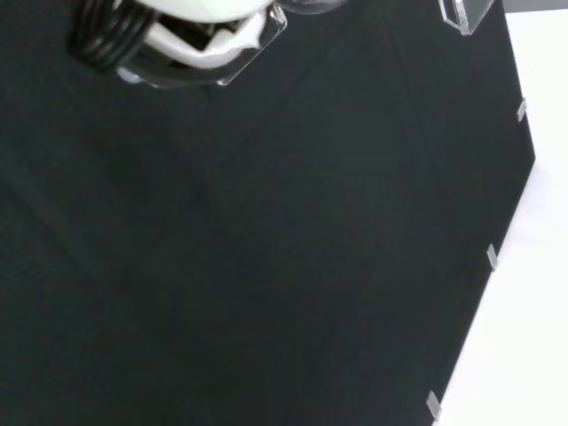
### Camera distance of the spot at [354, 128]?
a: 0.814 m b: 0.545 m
b

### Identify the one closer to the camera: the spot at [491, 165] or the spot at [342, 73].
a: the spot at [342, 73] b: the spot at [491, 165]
a

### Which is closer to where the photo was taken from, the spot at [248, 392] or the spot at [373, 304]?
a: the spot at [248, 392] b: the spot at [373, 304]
a

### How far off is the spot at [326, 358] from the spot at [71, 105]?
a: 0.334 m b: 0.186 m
a

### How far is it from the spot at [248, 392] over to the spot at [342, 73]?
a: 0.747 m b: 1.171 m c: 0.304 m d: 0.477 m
c

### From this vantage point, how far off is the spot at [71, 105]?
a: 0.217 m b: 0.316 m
b

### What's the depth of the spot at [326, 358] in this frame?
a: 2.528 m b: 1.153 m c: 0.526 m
c

